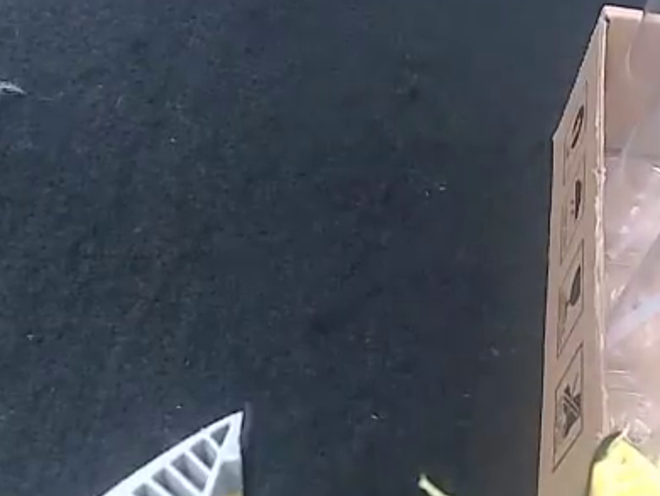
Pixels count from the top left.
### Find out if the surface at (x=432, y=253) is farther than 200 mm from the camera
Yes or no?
Yes.

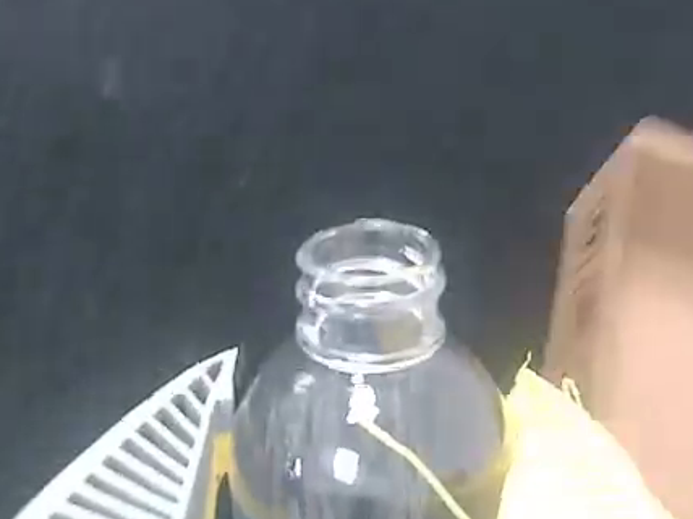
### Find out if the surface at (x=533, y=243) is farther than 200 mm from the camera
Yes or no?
Yes.

